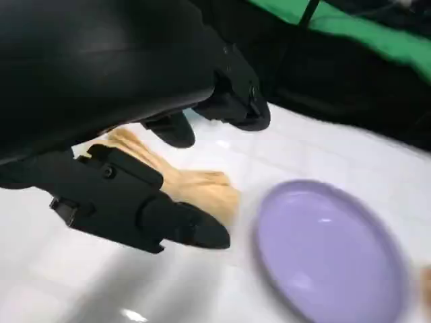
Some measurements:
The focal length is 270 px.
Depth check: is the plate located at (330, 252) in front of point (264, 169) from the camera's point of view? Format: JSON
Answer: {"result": true}
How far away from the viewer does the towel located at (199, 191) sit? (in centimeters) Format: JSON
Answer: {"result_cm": 35.7}
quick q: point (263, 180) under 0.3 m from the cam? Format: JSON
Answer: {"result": false}
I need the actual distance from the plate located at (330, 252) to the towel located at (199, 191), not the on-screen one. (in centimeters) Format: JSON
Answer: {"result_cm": 19.0}
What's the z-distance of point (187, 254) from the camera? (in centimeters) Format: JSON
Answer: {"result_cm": 29.7}
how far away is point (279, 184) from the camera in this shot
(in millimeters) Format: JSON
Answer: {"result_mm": 375}
